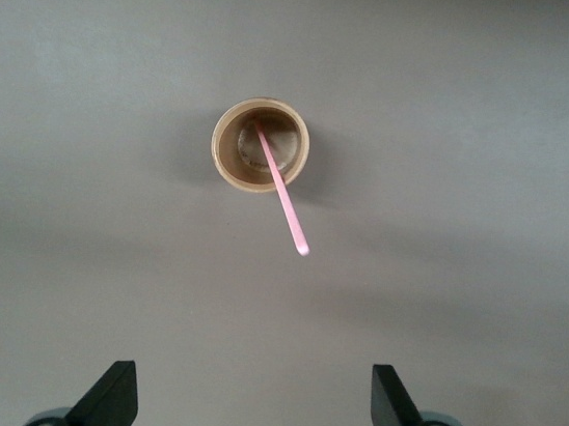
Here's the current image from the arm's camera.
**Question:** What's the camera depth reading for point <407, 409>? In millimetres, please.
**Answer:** Approx. 114 mm

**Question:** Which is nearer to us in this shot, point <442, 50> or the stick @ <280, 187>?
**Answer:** The stick @ <280, 187>

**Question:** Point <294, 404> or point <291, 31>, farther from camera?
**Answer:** Point <294, 404>

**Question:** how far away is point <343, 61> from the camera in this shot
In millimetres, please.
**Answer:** Approx. 456 mm

